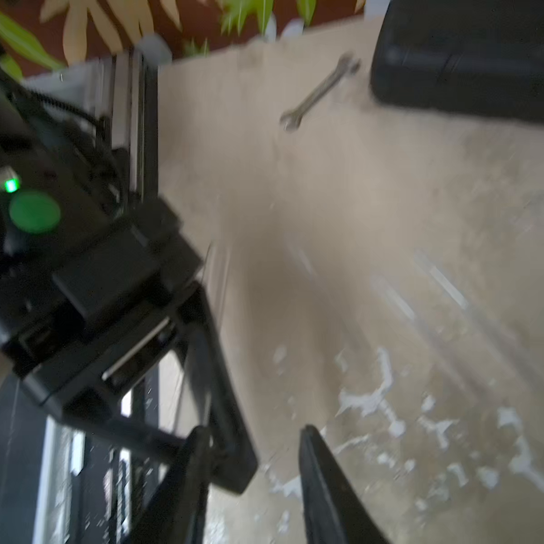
pre-approach fingertip alignment for the black case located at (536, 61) (mm) = 289 to the right; 128 up
forward gripper travel left to the black case (mm) = 308
